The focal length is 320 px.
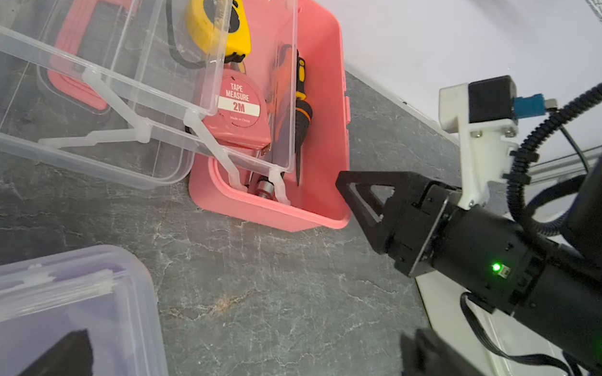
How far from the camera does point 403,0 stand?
18.85 inches

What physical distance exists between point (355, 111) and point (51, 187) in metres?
0.421

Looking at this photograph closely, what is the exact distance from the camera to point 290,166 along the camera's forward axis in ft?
0.856

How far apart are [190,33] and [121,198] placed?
0.467ft

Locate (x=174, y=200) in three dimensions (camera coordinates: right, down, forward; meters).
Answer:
(-0.120, 0.011, 0.291)

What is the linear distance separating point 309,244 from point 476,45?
41.0 centimetres

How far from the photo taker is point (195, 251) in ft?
0.961

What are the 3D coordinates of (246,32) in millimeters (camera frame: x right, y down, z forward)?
(-48, -127, 271)

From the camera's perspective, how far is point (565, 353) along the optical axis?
218 millimetres

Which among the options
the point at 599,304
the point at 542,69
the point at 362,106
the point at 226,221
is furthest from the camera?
the point at 542,69

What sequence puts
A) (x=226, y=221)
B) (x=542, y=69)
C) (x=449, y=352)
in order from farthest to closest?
1. (x=542, y=69)
2. (x=226, y=221)
3. (x=449, y=352)

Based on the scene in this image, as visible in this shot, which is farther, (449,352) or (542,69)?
(542,69)

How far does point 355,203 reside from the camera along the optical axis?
0.896 feet

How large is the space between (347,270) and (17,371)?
32.9 cm

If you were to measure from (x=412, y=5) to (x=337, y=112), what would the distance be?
22.6cm

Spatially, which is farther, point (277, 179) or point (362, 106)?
point (362, 106)

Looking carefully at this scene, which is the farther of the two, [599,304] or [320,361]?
[320,361]

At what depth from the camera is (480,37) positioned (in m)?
0.540

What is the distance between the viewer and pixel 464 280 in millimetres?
233

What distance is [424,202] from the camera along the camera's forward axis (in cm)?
24.5

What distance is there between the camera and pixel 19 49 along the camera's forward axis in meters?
0.135

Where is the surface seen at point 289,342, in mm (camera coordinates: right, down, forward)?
(-15, 143, 335)

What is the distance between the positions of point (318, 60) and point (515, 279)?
317mm
